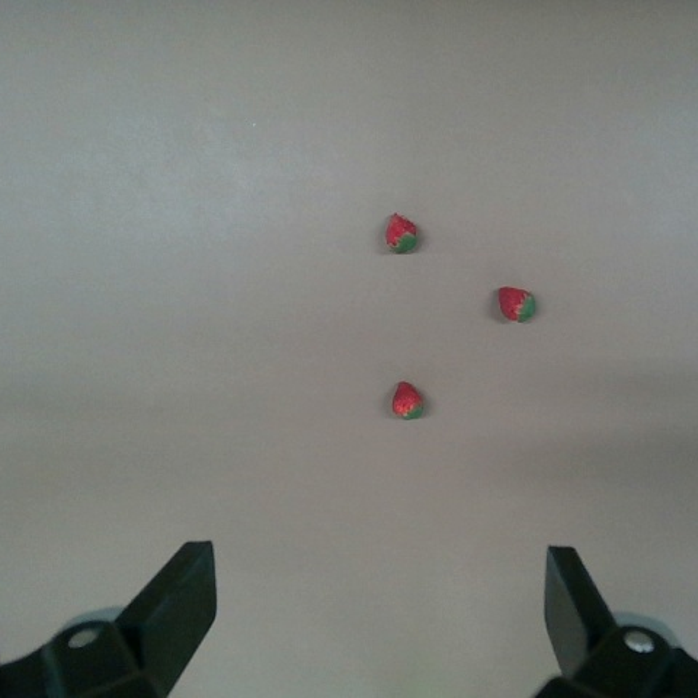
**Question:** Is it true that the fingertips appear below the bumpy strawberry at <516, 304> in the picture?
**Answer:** yes

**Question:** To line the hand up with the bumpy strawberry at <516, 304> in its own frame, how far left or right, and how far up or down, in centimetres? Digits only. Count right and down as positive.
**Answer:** [10.5, -6.0]

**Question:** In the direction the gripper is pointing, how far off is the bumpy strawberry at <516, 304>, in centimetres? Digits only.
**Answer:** 38.3

